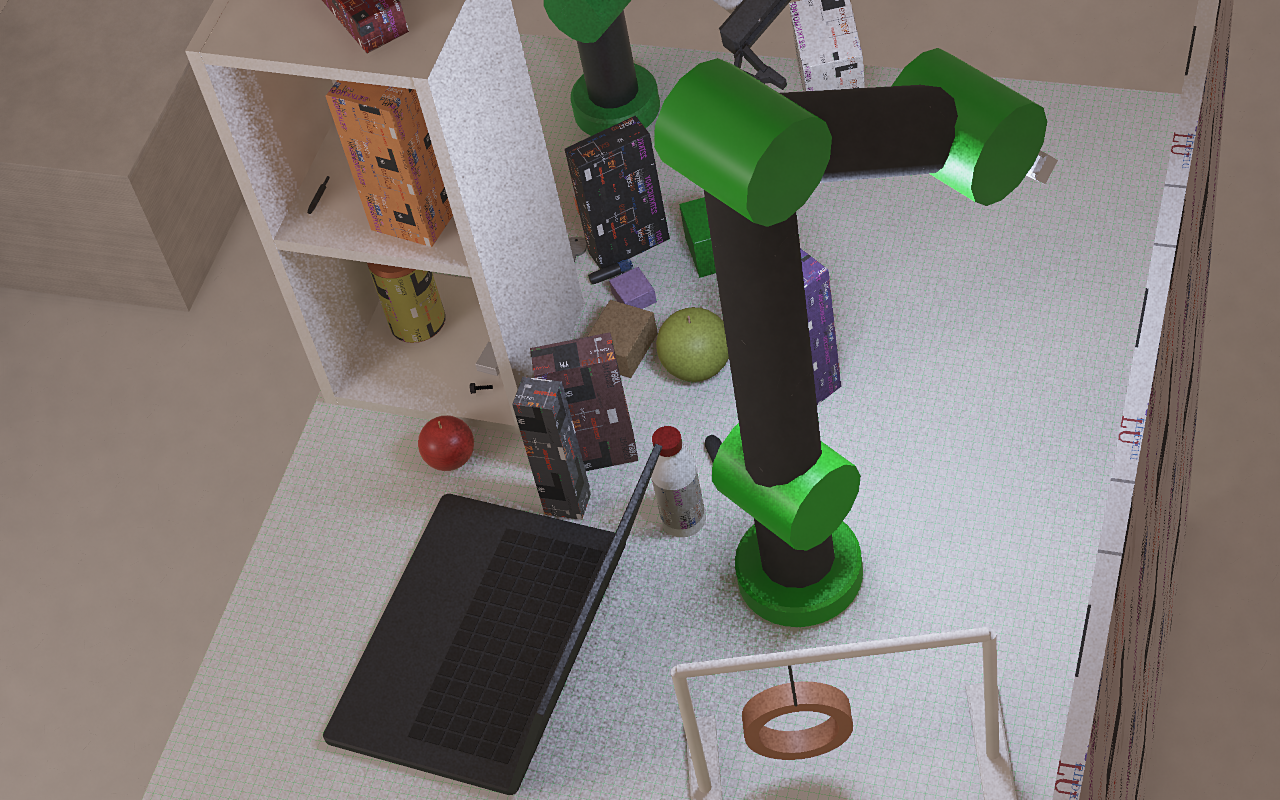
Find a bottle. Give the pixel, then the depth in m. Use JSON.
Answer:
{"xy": [677, 485], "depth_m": 2.364}

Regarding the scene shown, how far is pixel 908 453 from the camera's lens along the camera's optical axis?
8.086 ft

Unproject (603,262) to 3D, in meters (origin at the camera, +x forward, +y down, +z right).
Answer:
(2.672, -0.160, -0.042)

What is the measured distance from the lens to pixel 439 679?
92.73 inches

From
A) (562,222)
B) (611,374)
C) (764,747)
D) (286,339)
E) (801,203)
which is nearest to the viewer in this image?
(801,203)

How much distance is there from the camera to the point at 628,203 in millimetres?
2623

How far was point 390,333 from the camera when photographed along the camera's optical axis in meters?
2.65

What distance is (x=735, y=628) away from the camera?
2360mm

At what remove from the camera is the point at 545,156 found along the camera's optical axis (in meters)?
2.46

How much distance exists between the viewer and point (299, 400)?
12.500ft

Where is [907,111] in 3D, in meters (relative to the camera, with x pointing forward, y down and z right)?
(1.934, -0.243, 0.225)

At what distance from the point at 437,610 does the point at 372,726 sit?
147mm

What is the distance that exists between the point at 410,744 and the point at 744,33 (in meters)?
0.85

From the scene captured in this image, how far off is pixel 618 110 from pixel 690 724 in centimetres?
93.2

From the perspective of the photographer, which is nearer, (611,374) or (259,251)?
(611,374)

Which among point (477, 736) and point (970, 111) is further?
point (477, 736)

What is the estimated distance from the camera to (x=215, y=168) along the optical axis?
13.080 ft

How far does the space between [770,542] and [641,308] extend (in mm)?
448
